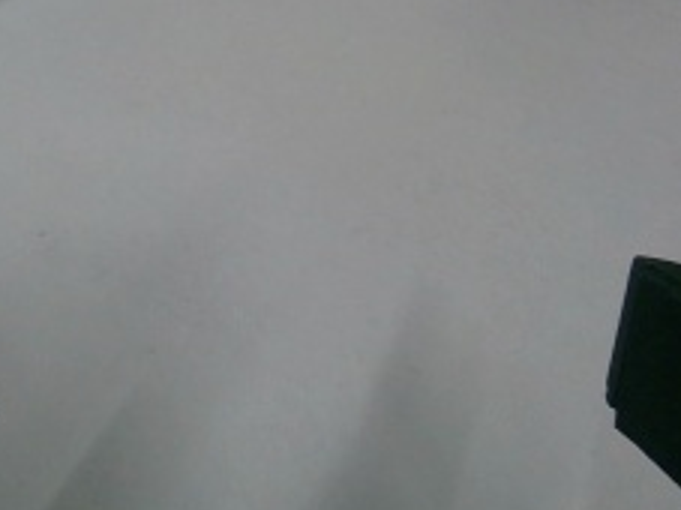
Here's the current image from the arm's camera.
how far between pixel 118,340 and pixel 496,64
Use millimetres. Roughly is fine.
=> They're about 163 millimetres apart.
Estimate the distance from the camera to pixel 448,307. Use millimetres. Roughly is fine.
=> About 162 millimetres from the camera.
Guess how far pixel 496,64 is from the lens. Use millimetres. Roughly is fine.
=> Close to 232 millimetres.
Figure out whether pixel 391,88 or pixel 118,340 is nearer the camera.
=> Should be pixel 118,340.
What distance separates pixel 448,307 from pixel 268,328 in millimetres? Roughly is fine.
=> Somewhere around 45 millimetres.
